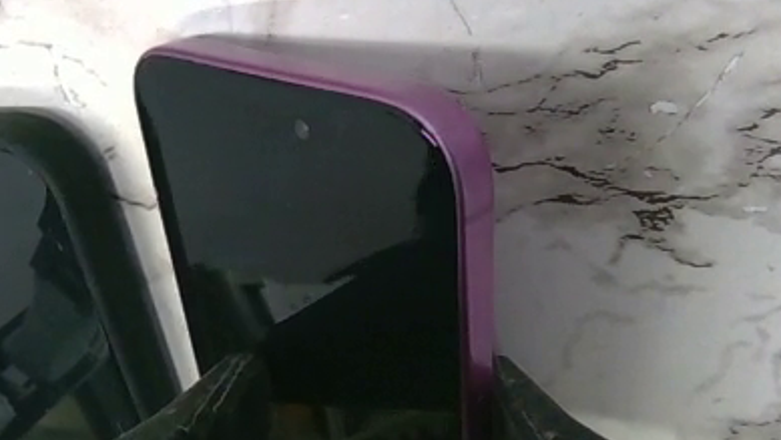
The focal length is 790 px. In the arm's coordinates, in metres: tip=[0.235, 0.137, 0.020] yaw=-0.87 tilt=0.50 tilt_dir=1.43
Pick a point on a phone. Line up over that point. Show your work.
Phone: pixel (328, 268)
Going straight down, the gripper lands at: (372, 376)
Error right in the picture ≈ -0.005 m
Error up in the picture ≈ 0.025 m
Picture right, in the arm's axes = (cos(yaw), sin(yaw)) = (cos(-0.87), sin(-0.87)) = (0.645, -0.764)
Picture up, in the arm's axes = (-sin(yaw), cos(yaw)) = (0.764, 0.645)
Move = error right × picture right + error up × picture up = -0.005 × (0.645, -0.764) + 0.025 × (0.764, 0.645) = (0.016, 0.020) m
Target = tip + move = (0.235, 0.137) + (0.016, 0.020) = (0.251, 0.157) m
Distance to move = √(0.016² + 0.020²) = 0.026 m
Lined up already (within 0.02 m)? 0.026 ≥ 0.02, so no
